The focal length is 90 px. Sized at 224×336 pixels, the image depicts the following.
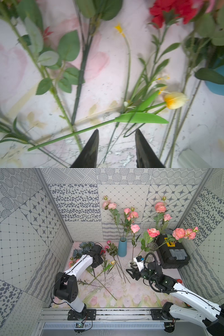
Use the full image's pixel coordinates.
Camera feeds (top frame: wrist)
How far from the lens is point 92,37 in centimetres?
16.7

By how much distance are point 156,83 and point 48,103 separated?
0.751 ft

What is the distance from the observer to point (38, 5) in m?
0.16

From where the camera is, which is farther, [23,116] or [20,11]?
[23,116]

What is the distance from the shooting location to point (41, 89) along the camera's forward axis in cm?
14.1

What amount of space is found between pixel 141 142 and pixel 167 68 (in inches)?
7.51

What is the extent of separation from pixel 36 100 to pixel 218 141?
0.50 m

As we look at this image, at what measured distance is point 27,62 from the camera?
17.2cm

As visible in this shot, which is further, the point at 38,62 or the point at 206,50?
the point at 206,50

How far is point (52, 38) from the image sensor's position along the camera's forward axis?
170mm

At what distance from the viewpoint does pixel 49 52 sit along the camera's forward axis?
0.13 metres

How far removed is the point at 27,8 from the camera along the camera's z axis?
136mm

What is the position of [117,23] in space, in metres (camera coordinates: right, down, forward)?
(0.011, -0.111, 0.182)

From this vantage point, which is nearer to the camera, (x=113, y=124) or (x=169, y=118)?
(x=113, y=124)

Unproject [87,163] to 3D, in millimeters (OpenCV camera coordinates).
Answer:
(-16, 48, 64)

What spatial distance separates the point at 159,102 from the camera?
8.84 inches

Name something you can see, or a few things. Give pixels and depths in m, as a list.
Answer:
- yellow tulip (175, 100): 0.192 m

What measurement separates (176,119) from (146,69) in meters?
0.15
